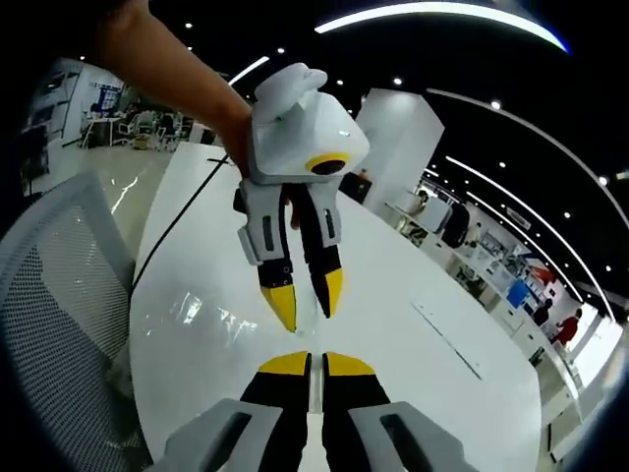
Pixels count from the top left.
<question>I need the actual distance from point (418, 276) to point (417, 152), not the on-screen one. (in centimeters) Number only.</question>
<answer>264.9</answer>
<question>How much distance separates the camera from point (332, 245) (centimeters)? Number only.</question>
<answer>19.7</answer>
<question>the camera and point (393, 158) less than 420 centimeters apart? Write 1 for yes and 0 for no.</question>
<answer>1</answer>
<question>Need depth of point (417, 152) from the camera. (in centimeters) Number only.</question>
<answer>252.5</answer>
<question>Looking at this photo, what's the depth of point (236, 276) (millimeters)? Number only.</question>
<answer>324</answer>
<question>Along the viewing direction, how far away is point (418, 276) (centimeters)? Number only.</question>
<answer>69.0</answer>
